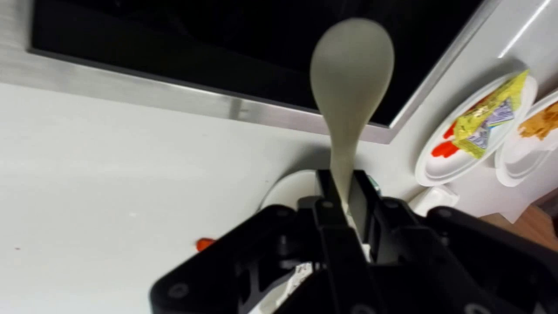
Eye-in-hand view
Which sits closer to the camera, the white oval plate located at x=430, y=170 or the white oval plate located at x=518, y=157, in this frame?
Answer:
Pretty sure it's the white oval plate located at x=430, y=170.
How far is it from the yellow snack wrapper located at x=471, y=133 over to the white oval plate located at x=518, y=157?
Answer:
Just about 22.1 centimeters.
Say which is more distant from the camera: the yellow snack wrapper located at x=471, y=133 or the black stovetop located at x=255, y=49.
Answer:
The yellow snack wrapper is the more distant one.
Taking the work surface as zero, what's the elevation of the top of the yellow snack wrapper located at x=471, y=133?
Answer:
Its top is 2.1 centimeters up.
